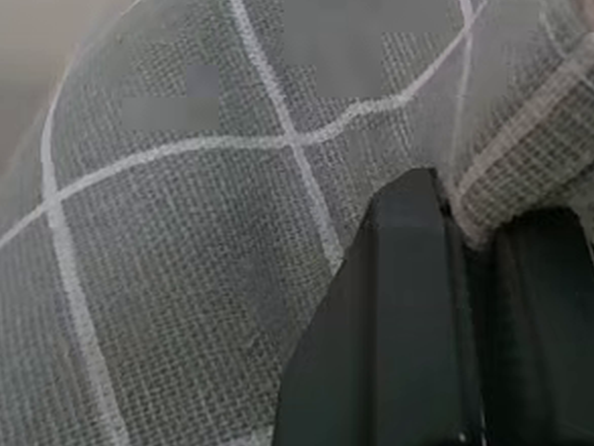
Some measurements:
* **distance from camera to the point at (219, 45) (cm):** 13.6
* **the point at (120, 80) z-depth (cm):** 13.8
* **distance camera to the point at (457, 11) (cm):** 11.5
